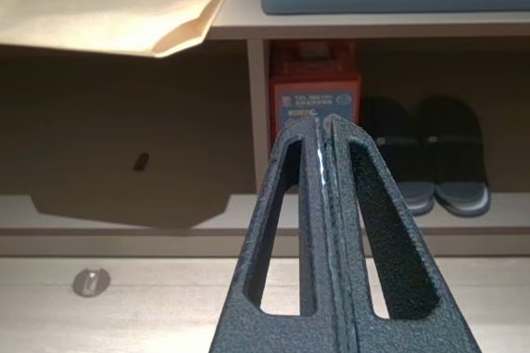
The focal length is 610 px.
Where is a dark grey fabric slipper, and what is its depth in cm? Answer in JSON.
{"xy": [450, 126], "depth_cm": 105.6}
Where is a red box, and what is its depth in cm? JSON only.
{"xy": [315, 84], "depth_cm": 89.8}
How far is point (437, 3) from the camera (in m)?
0.71
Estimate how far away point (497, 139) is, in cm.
107.3
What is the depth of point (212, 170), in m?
1.03
